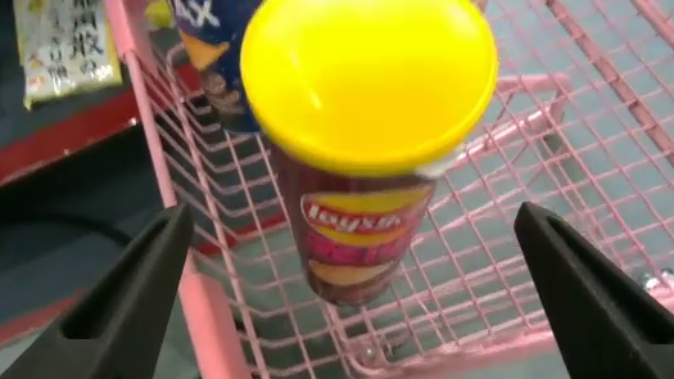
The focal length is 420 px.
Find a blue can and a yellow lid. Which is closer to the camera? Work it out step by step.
Blue can: at (211, 19), depth: about 24.1 cm
Yellow lid: at (370, 71), depth: about 10.3 cm
Depths: 10.3 < 24.1
Closer to the camera: yellow lid
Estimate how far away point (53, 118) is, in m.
0.535
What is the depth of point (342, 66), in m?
0.103
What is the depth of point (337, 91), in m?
0.103
